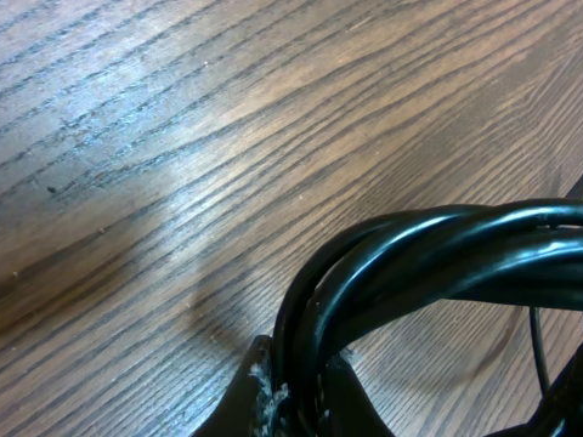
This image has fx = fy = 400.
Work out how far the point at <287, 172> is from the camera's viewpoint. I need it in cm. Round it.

15 cm

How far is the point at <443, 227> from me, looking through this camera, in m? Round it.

0.07 m

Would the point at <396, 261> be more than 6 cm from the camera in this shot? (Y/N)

Y

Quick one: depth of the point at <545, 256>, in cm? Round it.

7 cm

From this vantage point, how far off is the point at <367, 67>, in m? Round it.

0.16 m

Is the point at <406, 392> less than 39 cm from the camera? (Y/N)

Y

